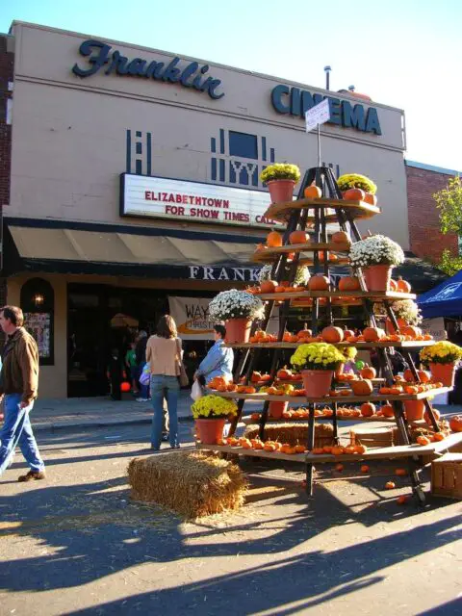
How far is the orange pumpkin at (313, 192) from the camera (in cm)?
690.2
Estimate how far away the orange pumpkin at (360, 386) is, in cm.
626.2
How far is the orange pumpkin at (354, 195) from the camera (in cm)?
702.3
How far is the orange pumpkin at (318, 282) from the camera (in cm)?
644.5
